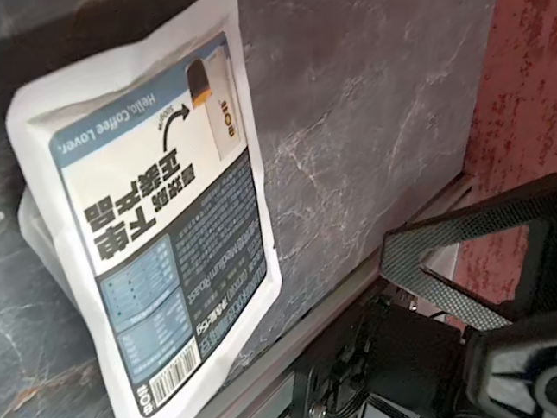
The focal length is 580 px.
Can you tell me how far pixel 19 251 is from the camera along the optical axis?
15.6 centimetres

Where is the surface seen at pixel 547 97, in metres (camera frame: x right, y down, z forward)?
(0.278, -0.111, 0.623)

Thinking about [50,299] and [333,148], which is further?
[333,148]

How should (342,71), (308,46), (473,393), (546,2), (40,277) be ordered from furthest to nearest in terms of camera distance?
(546,2) > (342,71) > (308,46) > (40,277) > (473,393)

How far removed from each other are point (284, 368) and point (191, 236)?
0.573 feet

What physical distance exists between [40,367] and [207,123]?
3.43 inches

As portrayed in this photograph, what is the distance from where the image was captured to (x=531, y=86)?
2.056 ft

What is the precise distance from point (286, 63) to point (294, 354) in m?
0.167

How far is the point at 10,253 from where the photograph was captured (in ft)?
0.506

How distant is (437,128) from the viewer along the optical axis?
50.0 cm

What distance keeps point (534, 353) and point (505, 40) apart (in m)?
0.559

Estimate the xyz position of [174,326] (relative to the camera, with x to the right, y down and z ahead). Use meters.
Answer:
(-0.034, 0.035, 0.187)

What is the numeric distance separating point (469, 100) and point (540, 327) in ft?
1.541

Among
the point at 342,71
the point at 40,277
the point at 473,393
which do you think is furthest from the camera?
the point at 342,71

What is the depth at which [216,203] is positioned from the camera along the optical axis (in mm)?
198

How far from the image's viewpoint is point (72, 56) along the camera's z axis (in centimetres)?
15.5

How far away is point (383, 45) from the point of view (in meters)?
0.349

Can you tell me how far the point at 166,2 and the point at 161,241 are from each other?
7.0 centimetres

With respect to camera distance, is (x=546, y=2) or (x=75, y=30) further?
(x=546, y=2)

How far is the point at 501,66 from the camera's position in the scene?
2.083 ft

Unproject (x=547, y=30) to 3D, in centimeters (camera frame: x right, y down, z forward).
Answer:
(27.2, -17.2, 60.6)

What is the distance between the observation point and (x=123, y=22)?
0.167 meters

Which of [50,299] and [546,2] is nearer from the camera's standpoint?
[50,299]
